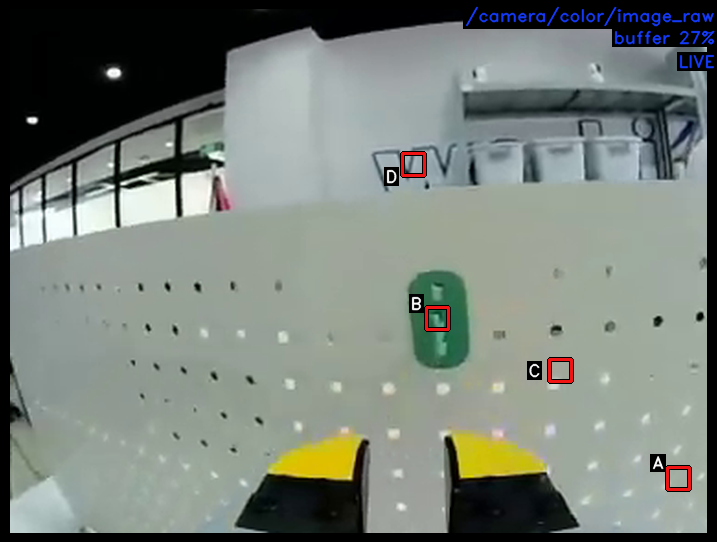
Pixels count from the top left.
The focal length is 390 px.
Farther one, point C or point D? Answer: Point D
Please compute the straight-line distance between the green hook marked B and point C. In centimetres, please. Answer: 6.2 centimetres
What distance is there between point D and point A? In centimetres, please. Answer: 253.6 centimetres
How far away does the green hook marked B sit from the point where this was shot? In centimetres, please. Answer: 16.7 centimetres
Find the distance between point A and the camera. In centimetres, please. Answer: 14.0 centimetres
